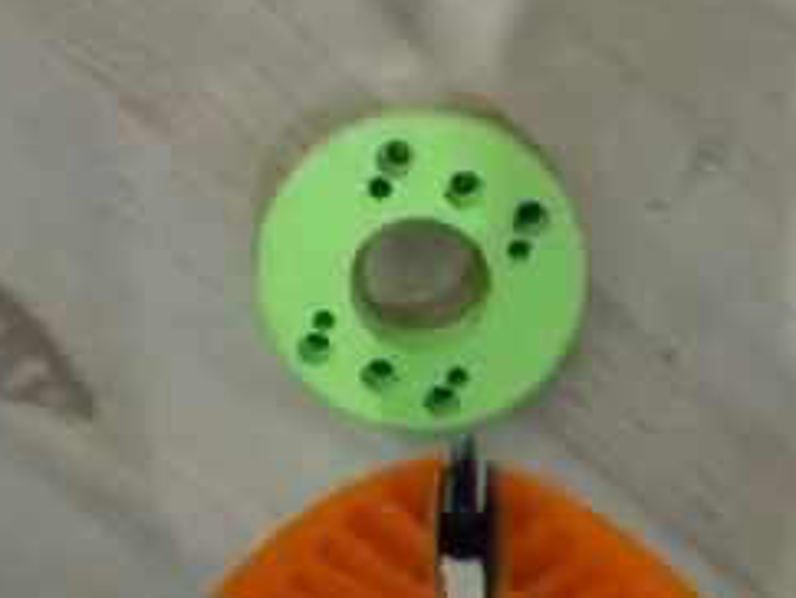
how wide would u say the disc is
Close to 8.7 centimetres.
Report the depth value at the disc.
It's 33.7 centimetres away.
